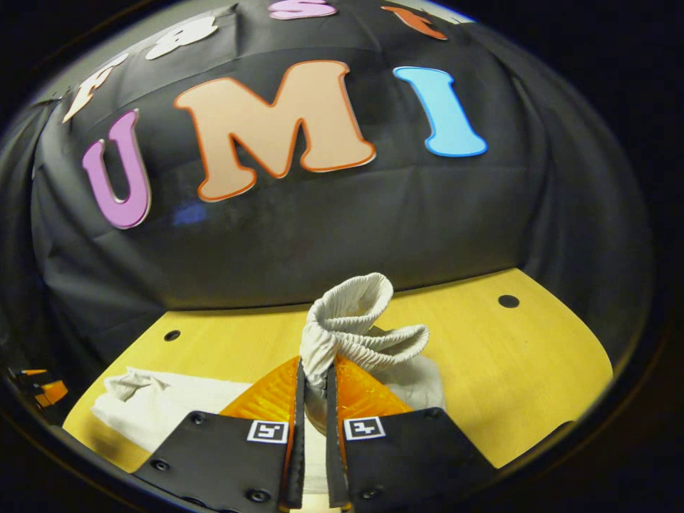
### Point (126, 282) — depth (cm)? Roughly is fine. Just the number.
52

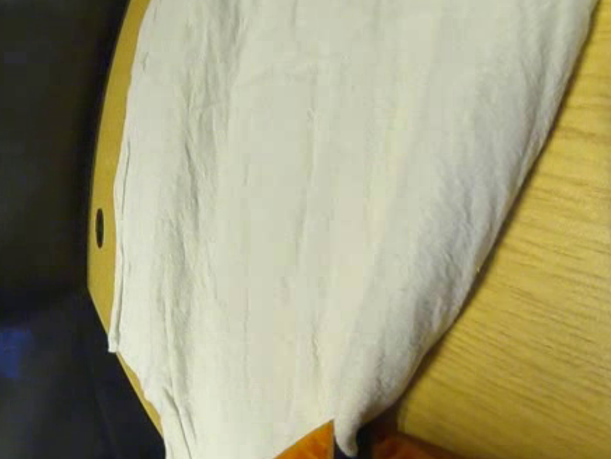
### Point (571, 340) — depth (cm)? Roughly is fine. Just the number.
9

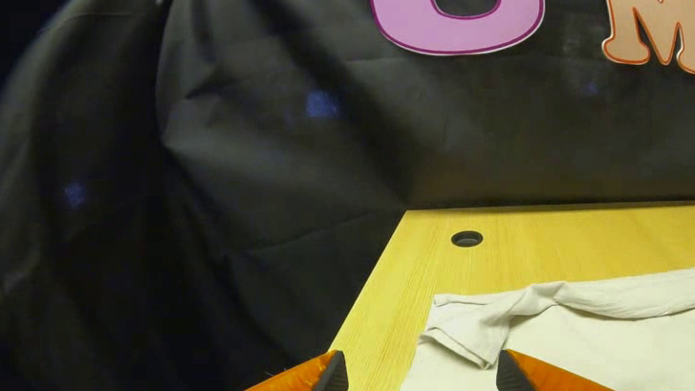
### The yellow table @ (575, 243) — depth (cm)? Roughly is fine. Just the number.
37

